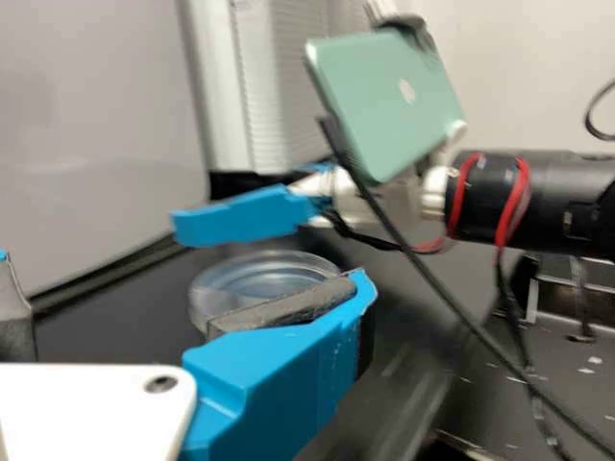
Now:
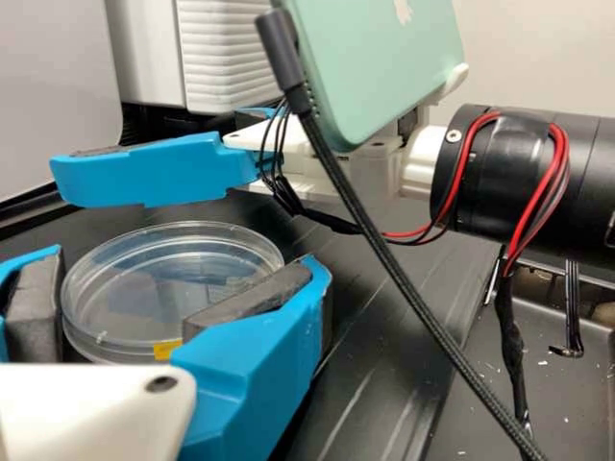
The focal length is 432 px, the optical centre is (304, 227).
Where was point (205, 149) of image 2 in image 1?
[278, 198]
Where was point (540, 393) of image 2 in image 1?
[582, 394]
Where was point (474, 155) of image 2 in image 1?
[469, 184]
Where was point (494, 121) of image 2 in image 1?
[479, 160]
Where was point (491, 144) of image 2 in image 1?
[478, 175]
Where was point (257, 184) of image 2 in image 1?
[319, 221]
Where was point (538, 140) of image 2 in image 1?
[507, 170]
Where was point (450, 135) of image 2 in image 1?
[452, 172]
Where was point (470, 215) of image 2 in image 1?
[470, 227]
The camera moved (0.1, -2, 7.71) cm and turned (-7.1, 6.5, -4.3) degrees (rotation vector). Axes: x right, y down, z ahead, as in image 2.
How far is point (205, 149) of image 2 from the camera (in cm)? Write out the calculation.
Match in image 1: (278, 198)
Lens distortion: small
With the camera's turn undone = (278, 198) rotated by (7.1, -6.5, 4.3) degrees = (232, 139)
Disparity in x = 232 - 205 = 27 px
Pixels from centre = 232 - 304 = -72 px
Depth = (focal length × move right - pixels from centre × move ahead) / disparity = (432 × 0.1 - (-72) × 7.71) / 27 = (43.2 - (-555.12)) / 27 = 598.32 / 27 = 22.2 cm
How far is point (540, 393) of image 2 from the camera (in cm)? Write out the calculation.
Match in image 1: (582, 394)
Lens distortion: small
With the camera's turn undone = (582, 394) rotated by (7.1, -6.5, 4.3) degrees = (498, 343)
Disparity in y = 343 - 393 = -50 px
Pixels from centre = 343 - 227 = 116 px
Depth = (focal length × move down - pixels from centre × move ahead) / disparity = (432 × (-2) - 116 × 7.71) / (-50) = (-864 - 894.36) / (-50) = -1758.36 / (-50) = 35.2 cm
